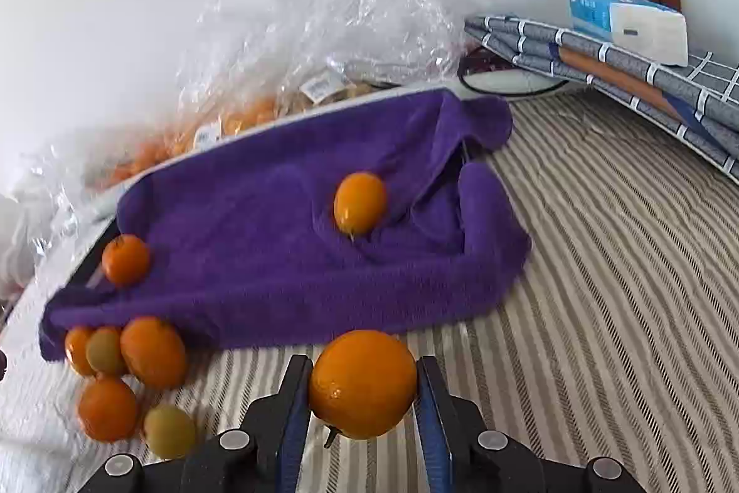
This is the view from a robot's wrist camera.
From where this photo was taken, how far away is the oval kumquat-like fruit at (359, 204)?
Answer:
219 millimeters
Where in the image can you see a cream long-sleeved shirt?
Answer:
not visible
